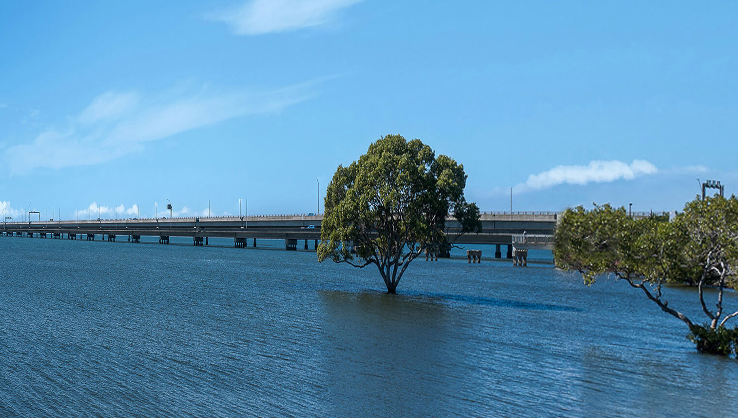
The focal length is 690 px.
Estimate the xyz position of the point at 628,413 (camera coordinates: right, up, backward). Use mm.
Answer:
(8013, -6331, -20985)

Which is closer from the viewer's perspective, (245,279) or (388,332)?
(388,332)

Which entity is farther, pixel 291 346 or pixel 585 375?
pixel 291 346

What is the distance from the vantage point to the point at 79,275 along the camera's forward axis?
244ft

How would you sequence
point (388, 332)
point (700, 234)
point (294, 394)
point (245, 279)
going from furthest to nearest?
point (245, 279), point (388, 332), point (700, 234), point (294, 394)

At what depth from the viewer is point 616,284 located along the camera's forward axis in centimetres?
7535

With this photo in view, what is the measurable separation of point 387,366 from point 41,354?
47.6 ft

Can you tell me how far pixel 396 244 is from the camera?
5490 cm

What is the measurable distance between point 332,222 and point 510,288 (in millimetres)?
23089

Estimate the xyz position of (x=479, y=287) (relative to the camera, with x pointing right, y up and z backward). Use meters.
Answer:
(11.05, -7.80, -68.08)

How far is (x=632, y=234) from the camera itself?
1275 inches

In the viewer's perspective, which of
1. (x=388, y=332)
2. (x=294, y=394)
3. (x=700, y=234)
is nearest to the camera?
(x=294, y=394)

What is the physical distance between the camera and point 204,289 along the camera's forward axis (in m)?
61.0

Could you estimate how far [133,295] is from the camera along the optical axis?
5458 centimetres

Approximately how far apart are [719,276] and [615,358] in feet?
20.2

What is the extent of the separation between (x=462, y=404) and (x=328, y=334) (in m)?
14.2

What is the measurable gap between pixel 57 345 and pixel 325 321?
14348 mm

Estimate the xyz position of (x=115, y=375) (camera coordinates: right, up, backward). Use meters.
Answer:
(-9.25, -6.11, -25.95)

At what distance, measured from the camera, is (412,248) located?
2127 inches

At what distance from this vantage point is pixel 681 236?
99.8 ft

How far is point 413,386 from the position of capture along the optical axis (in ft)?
81.1

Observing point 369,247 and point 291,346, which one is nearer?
point 291,346

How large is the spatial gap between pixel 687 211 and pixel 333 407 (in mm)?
18565
